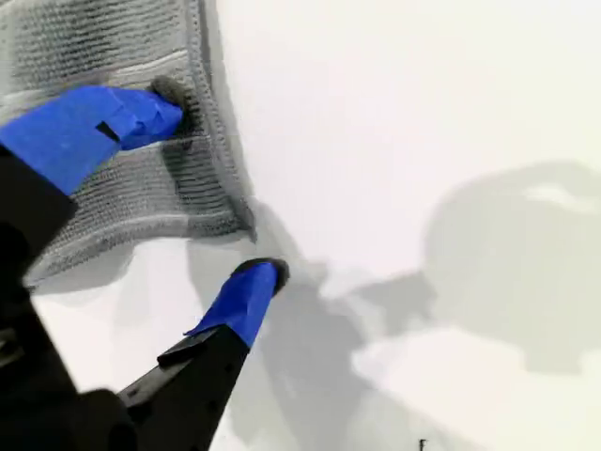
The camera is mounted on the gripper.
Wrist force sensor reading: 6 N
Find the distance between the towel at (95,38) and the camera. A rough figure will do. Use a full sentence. Judging by eye, the towel at (95,38) is 6 inches from the camera.
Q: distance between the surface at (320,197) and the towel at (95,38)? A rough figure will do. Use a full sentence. The estimated distance from the towel at (95,38) to the surface at (320,197) is 4 inches.
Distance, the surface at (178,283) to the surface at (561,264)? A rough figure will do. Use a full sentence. A string stretched from the surface at (178,283) to the surface at (561,264) would measure 5 inches.
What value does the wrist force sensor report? The wrist force sensor reports a value of 6 N.
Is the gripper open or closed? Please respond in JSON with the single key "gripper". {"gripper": "open"}
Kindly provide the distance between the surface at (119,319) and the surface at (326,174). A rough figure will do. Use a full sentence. The segment joining the surface at (119,319) and the surface at (326,174) has a length of 4 inches.
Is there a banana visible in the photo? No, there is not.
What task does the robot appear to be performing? The robot appears to be manipulating a piece of grey fabric on a white surface.
